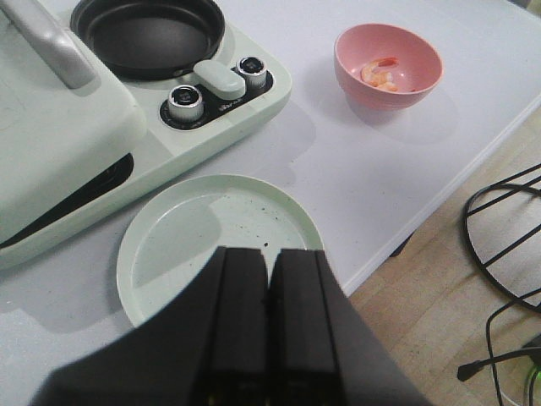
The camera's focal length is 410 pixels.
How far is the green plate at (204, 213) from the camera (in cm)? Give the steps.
Actual size ~ 17.6 cm
Opposite edges: (117, 270), (293, 200)
Size in pixels = sqrt((293 - 117)**2 + (270 - 200)**2) = 189 px
Depth = focal length * actual size / size in pixels = 410 * 17.6 / 189 = 38.2 cm
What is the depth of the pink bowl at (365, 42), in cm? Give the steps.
Actual size ~ 13.7 cm
Opposite edges: (335, 66), (442, 66)
Size in pixels = 442 - 335 = 107 px
Depth = focal length * actual size / size in pixels = 410 * 13.7 / 107 = 52.5 cm
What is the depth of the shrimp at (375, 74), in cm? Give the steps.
Actual size ~ 3.9 cm
Opposite edges: (361, 74), (390, 74)
Size in pixels = 390 - 361 = 29 px
Depth = focal length * actual size / size in pixels = 410 * 3.9 / 29 = 55.1 cm
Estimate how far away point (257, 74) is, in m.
0.435
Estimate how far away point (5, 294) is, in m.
0.357
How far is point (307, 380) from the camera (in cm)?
6.9
